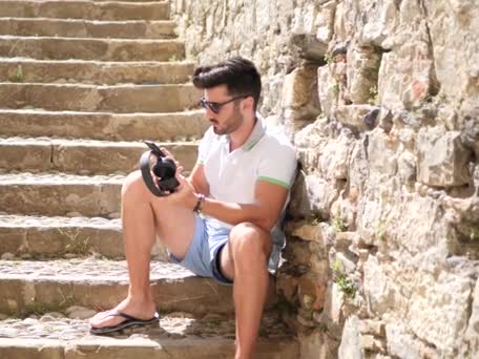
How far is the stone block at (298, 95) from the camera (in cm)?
339.8
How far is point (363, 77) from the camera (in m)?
2.711
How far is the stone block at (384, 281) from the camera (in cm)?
252.5
